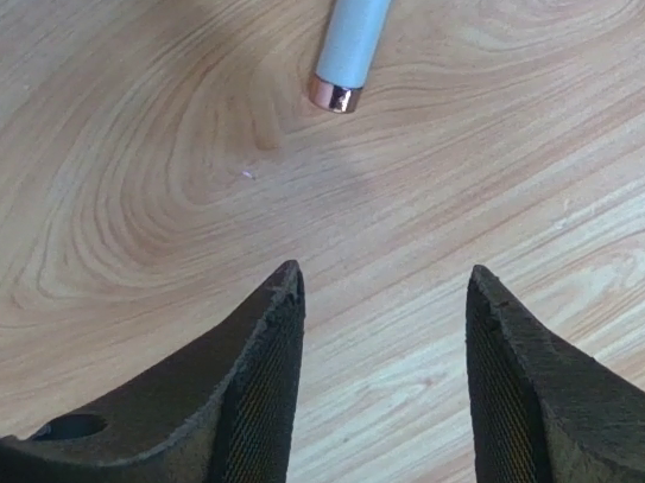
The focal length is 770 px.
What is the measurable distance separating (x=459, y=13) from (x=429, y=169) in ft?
0.125

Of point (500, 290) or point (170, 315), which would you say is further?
point (170, 315)

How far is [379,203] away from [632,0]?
0.246 ft

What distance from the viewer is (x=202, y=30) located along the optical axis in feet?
0.516

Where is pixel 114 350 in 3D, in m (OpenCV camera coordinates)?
(-0.051, 0.027, 0.199)

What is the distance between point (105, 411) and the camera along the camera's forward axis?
0.269 ft

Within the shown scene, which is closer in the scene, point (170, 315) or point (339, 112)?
point (339, 112)

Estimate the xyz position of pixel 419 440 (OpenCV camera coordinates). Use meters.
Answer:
(0.030, 0.059, 0.234)

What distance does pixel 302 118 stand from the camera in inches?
6.74

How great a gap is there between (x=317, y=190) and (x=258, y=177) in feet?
0.047

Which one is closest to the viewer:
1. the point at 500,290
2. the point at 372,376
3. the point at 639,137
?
the point at 500,290

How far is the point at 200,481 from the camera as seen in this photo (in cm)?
7.0

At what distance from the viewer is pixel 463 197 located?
0.619 feet

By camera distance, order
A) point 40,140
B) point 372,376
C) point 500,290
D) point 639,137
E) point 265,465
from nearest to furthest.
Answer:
point 265,465, point 500,290, point 40,140, point 639,137, point 372,376

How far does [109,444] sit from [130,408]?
0.014 meters

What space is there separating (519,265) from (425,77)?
6.2cm

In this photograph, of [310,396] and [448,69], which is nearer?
[448,69]

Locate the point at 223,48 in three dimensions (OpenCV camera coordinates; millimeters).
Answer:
(-20, -40, 160)

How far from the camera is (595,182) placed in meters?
0.192

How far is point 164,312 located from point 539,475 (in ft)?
0.438

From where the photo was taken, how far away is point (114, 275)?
187 mm

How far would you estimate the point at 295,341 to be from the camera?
133mm

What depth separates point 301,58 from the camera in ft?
0.536
